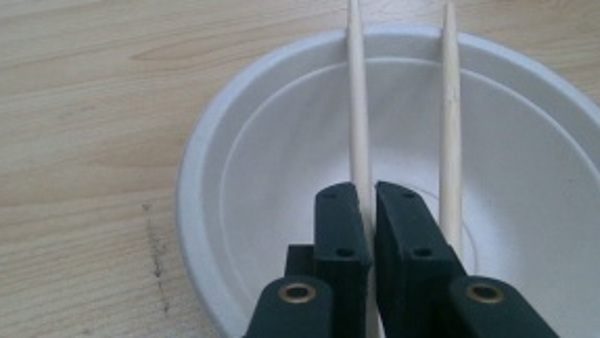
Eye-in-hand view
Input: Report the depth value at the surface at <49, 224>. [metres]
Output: 0.166 meters.
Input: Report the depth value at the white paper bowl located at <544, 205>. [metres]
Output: 0.149 meters.
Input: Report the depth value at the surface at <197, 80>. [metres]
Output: 0.212 meters.
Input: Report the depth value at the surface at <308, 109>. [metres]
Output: 0.165 meters.
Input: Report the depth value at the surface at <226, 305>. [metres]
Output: 0.087 meters.
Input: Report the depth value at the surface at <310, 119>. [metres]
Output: 0.167 meters.
